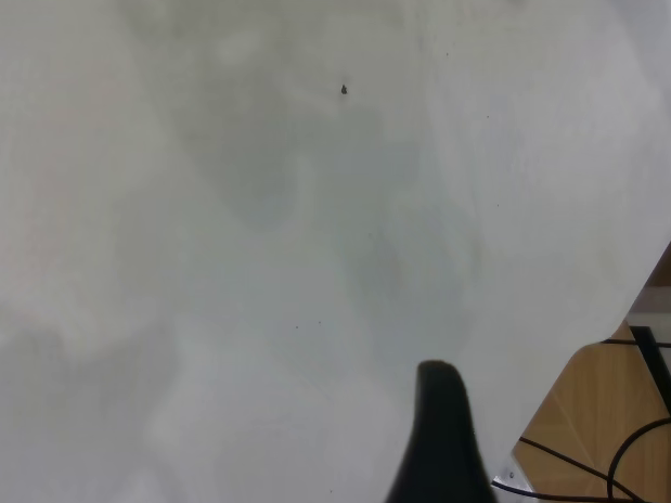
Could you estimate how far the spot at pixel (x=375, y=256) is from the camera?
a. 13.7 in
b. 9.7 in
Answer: a
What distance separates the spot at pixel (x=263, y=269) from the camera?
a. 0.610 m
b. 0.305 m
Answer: b
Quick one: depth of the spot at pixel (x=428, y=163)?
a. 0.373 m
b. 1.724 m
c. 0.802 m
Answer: a
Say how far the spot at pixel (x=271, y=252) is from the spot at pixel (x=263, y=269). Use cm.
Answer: 0.9 cm.
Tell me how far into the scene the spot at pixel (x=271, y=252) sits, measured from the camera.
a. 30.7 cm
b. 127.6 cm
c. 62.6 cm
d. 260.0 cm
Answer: a
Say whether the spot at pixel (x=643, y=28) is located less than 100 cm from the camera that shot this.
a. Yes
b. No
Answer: a
